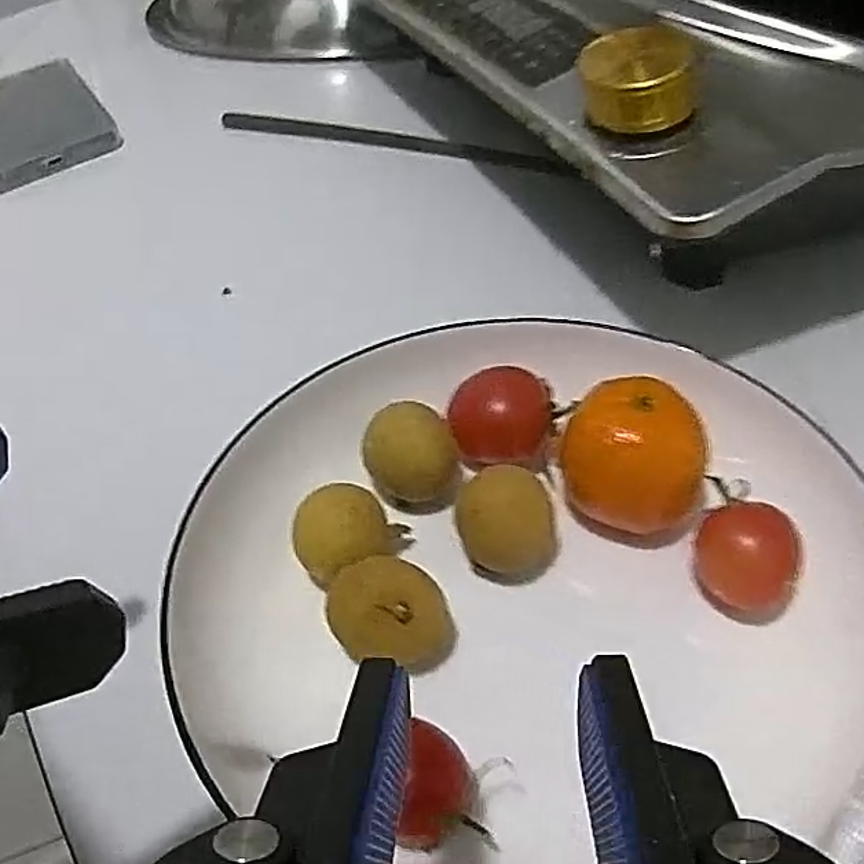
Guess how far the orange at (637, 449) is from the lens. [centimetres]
Approximately 20.7 centimetres.
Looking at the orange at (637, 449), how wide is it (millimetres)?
Best guess: 38 millimetres.
